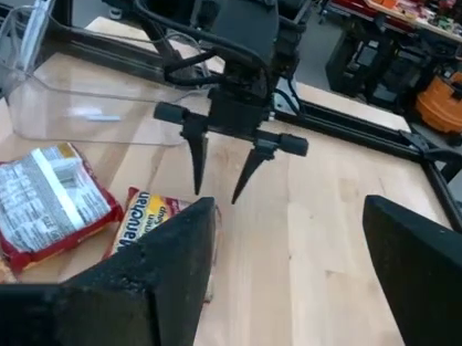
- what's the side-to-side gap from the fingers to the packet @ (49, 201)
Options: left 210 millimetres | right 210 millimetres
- left 210 millimetres
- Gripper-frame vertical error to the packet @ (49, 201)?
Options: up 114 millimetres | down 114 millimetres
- down 114 millimetres
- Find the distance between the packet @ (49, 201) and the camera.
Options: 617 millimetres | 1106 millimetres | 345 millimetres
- 345 millimetres
